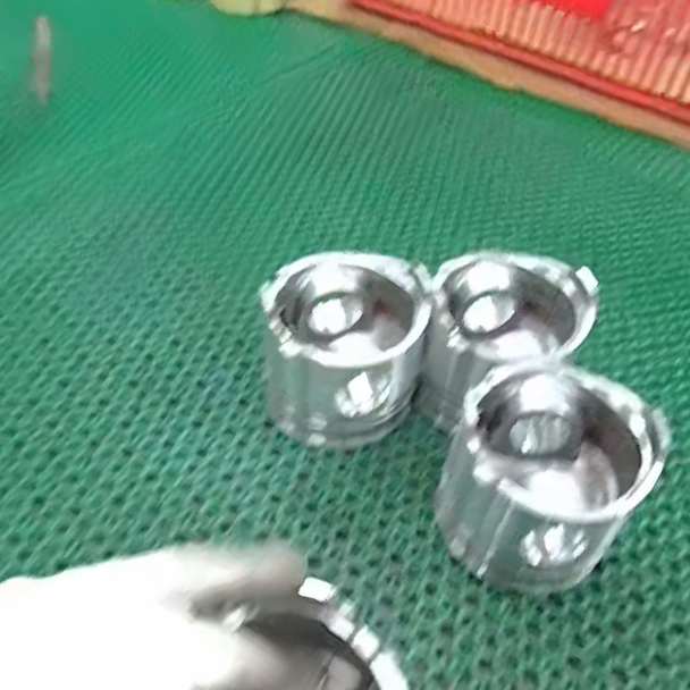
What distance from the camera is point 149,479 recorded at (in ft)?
1.248

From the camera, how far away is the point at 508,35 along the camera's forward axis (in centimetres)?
73.7

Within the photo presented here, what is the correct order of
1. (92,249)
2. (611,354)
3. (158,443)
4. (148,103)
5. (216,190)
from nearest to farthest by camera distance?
(158,443) < (611,354) < (92,249) < (216,190) < (148,103)

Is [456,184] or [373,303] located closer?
[373,303]

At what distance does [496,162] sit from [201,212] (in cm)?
27.2

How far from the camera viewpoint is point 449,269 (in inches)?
15.95

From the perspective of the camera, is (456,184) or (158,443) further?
(456,184)

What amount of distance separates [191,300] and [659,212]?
0.403 meters

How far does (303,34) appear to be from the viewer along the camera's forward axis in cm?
76.8

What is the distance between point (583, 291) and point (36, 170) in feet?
1.490

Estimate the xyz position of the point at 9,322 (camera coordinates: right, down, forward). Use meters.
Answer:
(-0.225, -0.015, 0.454)

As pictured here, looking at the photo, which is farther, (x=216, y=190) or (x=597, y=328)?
(x=216, y=190)

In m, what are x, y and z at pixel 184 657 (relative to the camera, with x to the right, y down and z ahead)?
(-0.052, 0.102, 0.220)

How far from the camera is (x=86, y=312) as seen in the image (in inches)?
18.47

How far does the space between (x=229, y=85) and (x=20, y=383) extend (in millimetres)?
400

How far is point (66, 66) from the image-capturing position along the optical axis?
702mm

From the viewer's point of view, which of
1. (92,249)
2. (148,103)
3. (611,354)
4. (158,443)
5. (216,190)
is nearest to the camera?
(158,443)

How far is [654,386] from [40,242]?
17.68 inches

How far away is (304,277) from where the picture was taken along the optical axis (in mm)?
405

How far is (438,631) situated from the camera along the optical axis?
331 mm

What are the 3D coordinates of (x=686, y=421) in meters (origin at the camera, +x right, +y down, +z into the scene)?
(0.215, 0.048, 0.426)

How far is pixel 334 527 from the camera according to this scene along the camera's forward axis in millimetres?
366

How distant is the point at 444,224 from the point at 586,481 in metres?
0.266
